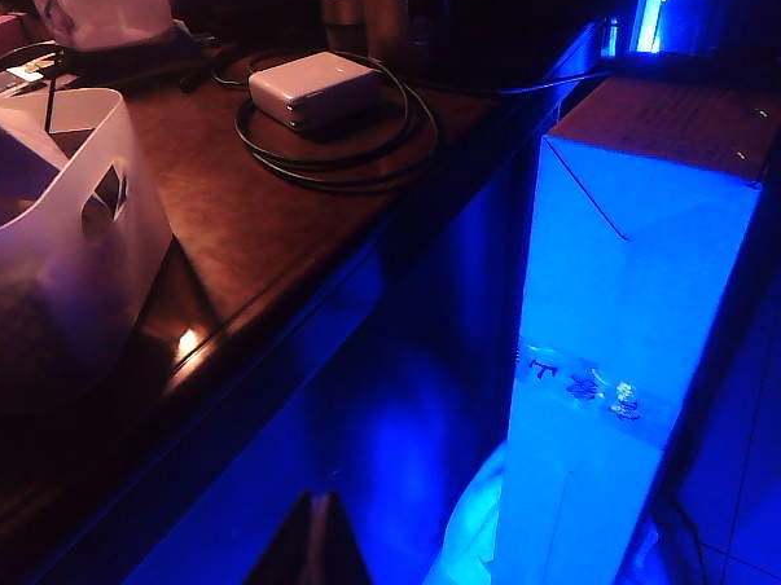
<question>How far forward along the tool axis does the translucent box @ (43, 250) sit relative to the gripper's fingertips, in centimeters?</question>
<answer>12.4 centimeters</answer>
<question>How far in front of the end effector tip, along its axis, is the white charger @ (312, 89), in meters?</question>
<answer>0.384 meters</answer>
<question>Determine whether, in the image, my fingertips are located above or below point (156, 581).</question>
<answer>above</answer>
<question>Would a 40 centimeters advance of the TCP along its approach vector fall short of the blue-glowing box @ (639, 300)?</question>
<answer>no</answer>
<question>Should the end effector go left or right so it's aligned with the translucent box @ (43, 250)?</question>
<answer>left</answer>
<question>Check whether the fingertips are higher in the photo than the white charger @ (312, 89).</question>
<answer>no</answer>
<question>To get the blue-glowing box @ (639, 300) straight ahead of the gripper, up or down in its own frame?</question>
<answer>down</answer>
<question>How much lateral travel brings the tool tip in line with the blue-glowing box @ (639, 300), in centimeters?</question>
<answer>right by 16.8 centimeters</answer>
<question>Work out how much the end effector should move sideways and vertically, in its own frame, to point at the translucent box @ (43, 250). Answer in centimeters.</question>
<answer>left by 11.4 centimeters, down by 2.4 centimeters</answer>
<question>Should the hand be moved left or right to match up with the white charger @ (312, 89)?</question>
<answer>left</answer>
